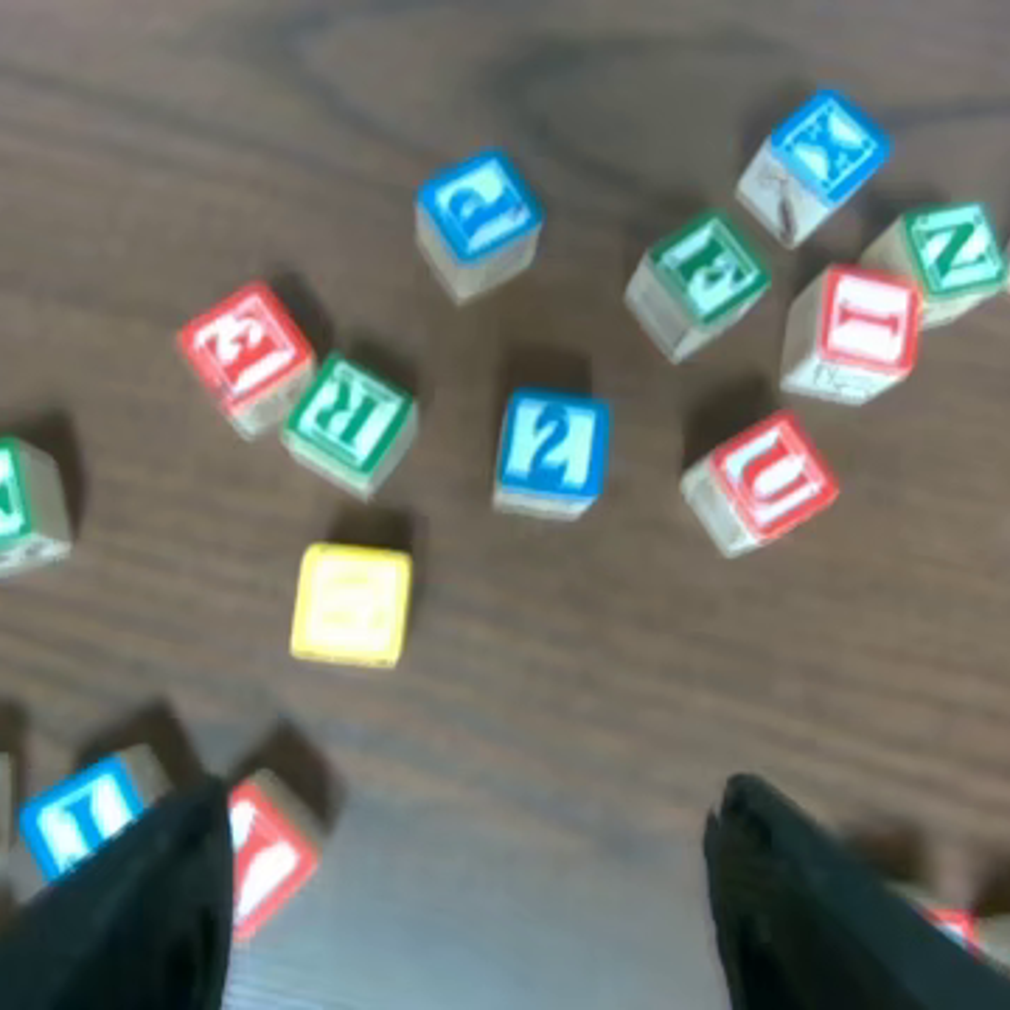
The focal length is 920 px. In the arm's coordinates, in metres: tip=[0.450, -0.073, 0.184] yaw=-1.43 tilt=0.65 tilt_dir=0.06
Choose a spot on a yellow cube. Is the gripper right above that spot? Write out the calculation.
Yellow cube: pixel (354, 587)
Spot straight below the gripper: (419, 735)
Gap right in the image ≈ -0.019 m
Gap up in the image ≈ 0.041 m
Image right, in the arm's axes = (cos(yaw), sin(yaw)) = (cos(-1.43), sin(-1.43)) = (0.140, -0.990)
Image up, in the arm's axes = (-sin(yaw), cos(yaw)) = (0.990, 0.140)
Move = gap right × image right + gap up × image up = -0.019 × (0.140, -0.990) + 0.041 × (0.990, 0.140) = (0.038, 0.025) m
New position = tip + move = (0.450, -0.073) + (0.038, 0.025) = (0.488, -0.048) m
Length of the move = √(0.038² + 0.025²) = 0.045 m
Lined up (within 0.02 m)? 0.045 ≥ 0.02, so no
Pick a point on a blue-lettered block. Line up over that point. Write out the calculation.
Blue-lettered block: pixel (554, 425)
Spot straight below the gripper: (419, 735)
Gap right in the image ≈ 0.037 m
Gap up in the image ≈ 0.090 m
Image right, in the arm's axes = (cos(yaw), sin(yaw)) = (cos(-1.43), sin(-1.43)) = (0.140, -0.990)
Image up, in the arm's axes = (-sin(yaw), cos(yaw)) = (0.990, 0.140)
Move = gap right × image right + gap up × image up = 0.037 × (0.140, -0.990) + 0.090 × (0.990, 0.140) = (0.094, -0.024) m
New position = tip + move = (0.450, -0.073) + (0.094, -0.024) = (0.544, -0.097) m
Length of the move = √(0.094² + (-0.024)²) = 0.097 m
Lined up before moving (within 0.02 m)? 0.097 ≥ 0.02, so no
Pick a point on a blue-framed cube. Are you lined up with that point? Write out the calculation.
Blue-framed cube: pixel (99, 800)
Spot straight below the gripper: (419, 735)
Gap right in the image ≈ -0.086 m
Gap up in the image ≈ -0.017 m
Image right, in the arm's axes = (cos(yaw), sin(yaw)) = (cos(-1.43), sin(-1.43)) = (0.140, -0.990)
Image up, in the arm's axes = (-sin(yaw), cos(yaw)) = (0.990, 0.140)
Move = gap right × image right + gap up × image up = -0.086 × (0.140, -0.990) + (-0.017) × (0.990, 0.140) = (-0.029, 0.083) m
New position = tip + move = (0.450, -0.073) + (-0.029, 0.083) = (0.421, 0.010) m
Length of the move = √((-0.029)² + 0.083²) = 0.088 m
Lined up (within 0.02 m)? 0.088 ≥ 0.02, so no
